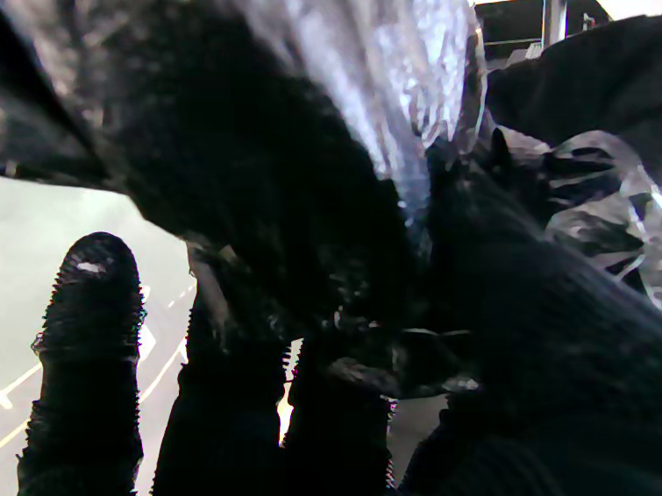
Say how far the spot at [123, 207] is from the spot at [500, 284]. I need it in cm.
53.8 centimetres.
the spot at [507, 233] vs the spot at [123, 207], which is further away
The spot at [123, 207].
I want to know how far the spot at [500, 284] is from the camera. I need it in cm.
6.6 centimetres.
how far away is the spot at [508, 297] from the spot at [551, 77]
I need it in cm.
17.7 centimetres.
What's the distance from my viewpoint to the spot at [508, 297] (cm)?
6.5 centimetres.
